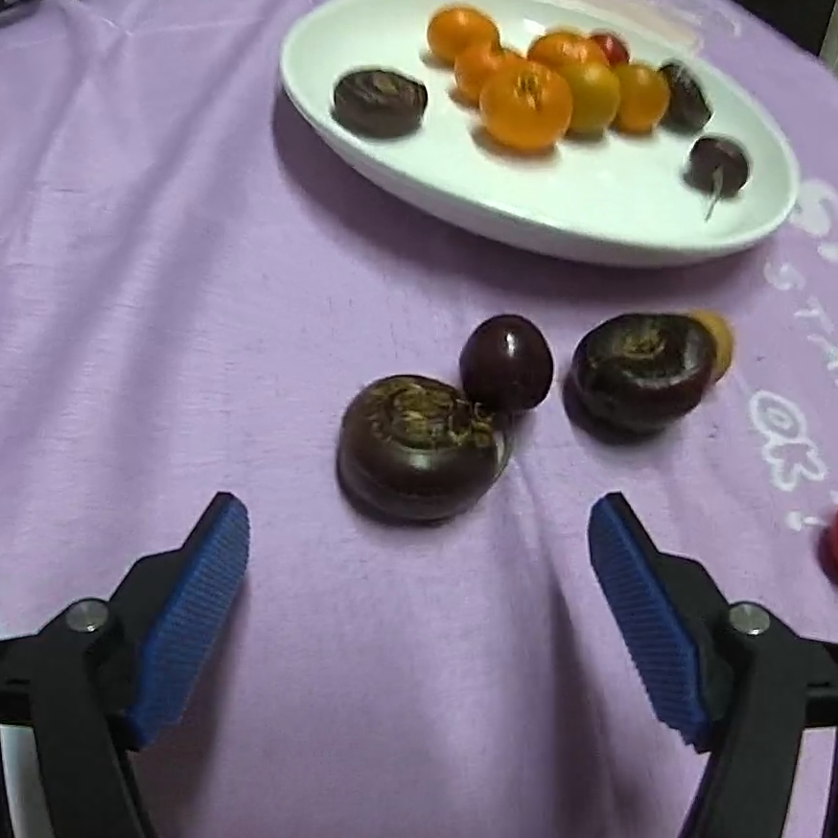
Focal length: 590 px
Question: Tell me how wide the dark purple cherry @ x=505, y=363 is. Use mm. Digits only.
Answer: 25

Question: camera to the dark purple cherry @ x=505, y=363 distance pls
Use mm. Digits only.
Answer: 153

